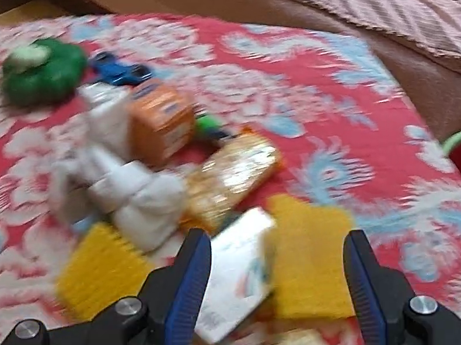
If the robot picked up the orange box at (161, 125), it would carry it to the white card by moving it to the right in the frame.
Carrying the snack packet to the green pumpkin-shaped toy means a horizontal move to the left in the frame.
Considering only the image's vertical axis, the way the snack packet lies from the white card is up.
